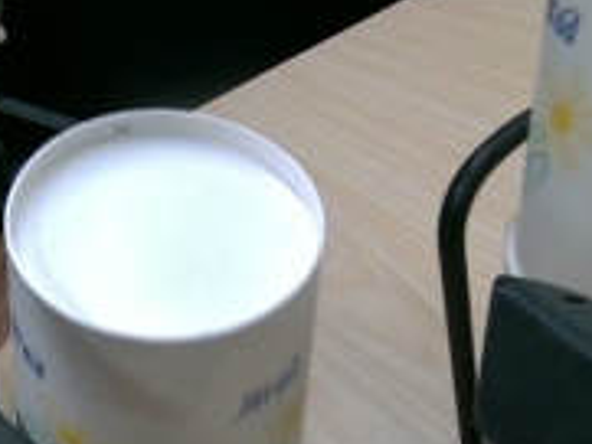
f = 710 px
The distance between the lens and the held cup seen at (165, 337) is 0.100 metres.
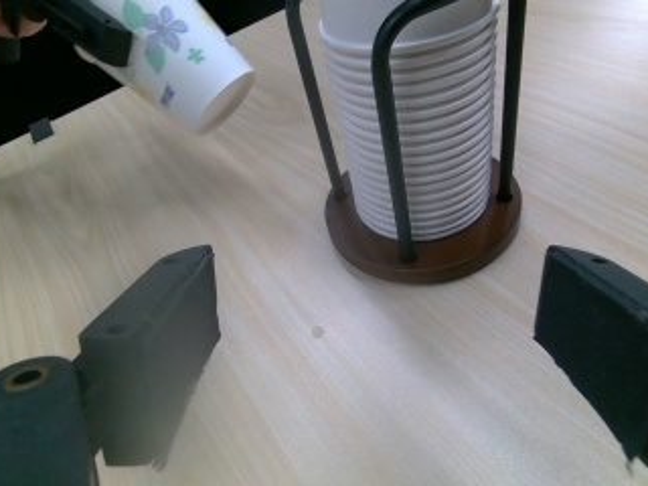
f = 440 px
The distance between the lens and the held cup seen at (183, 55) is 0.235 metres.
